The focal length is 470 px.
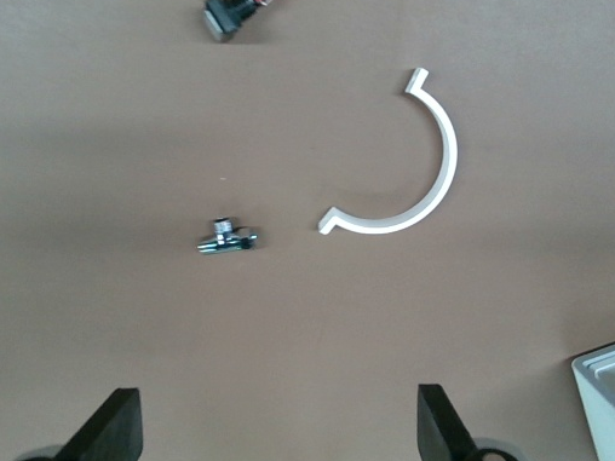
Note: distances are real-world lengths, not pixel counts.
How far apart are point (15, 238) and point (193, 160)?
0.721ft

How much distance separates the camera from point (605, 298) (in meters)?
0.556

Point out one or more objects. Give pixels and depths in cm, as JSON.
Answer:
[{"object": "white C-shaped strip", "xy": [437, 191], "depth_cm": 49.3}]

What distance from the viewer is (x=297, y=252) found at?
52.7 centimetres

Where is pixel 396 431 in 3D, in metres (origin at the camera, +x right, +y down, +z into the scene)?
(0.116, 0.262, 0.616)

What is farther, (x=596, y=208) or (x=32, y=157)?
(x=596, y=208)

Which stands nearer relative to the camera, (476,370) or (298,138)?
(298,138)

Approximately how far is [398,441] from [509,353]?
18.4cm

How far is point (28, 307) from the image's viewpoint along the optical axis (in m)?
0.543

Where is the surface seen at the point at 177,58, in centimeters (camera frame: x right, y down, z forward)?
(-12.8, -16.9, 45.5)

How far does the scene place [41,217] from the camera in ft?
1.663

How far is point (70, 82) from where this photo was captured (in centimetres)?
46.1

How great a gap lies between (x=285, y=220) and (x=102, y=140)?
0.207m

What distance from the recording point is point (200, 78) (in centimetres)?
46.2

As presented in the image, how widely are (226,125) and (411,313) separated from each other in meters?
0.302

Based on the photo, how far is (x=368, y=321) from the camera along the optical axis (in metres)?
0.559

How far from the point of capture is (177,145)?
0.484 m

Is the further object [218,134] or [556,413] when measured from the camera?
[556,413]
